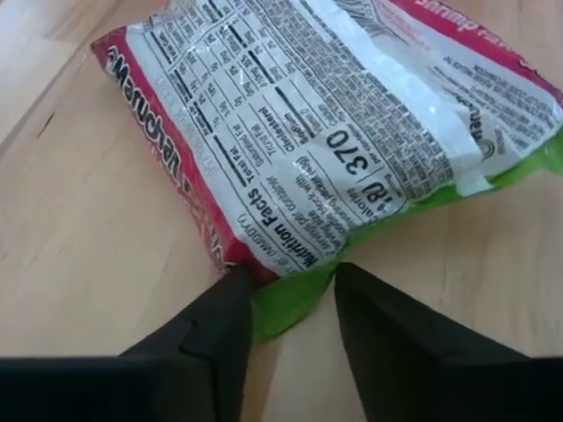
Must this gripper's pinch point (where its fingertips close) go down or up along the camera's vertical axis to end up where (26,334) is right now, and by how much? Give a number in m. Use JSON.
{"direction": "down", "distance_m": 0.018}

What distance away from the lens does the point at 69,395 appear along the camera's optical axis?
0.034 metres

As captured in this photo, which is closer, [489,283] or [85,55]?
[489,283]

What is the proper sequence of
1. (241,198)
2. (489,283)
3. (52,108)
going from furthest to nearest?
(52,108) > (489,283) > (241,198)

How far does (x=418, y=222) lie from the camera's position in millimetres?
132

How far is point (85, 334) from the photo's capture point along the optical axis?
0.369 feet

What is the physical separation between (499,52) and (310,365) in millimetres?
106

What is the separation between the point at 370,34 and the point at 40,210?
127mm

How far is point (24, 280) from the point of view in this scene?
121 mm

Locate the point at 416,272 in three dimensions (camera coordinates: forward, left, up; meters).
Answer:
(0.123, -0.043, -0.020)

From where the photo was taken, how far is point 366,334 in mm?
84

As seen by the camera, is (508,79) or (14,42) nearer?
(508,79)

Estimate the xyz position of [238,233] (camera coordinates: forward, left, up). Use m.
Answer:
(0.097, 0.011, -0.006)

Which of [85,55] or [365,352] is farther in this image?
[85,55]

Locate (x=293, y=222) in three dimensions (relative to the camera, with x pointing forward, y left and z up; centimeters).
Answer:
(9.4, -0.3, -0.3)

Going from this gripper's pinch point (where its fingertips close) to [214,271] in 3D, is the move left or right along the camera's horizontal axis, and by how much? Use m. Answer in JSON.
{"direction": "left", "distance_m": 0.027}

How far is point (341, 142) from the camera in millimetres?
95

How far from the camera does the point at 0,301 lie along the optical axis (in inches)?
4.62

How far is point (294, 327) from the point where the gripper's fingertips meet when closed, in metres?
0.016

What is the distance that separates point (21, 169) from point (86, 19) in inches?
3.77

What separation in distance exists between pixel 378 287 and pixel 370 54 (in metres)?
0.064

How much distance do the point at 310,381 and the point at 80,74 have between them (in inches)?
6.42

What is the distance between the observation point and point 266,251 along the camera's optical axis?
9.6cm

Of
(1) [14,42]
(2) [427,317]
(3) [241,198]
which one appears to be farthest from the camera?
(1) [14,42]

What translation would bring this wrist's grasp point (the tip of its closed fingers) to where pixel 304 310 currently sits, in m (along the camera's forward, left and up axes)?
(0.003, -0.002, -0.009)

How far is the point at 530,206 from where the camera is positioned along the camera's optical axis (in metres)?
0.135

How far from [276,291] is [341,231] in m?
0.024
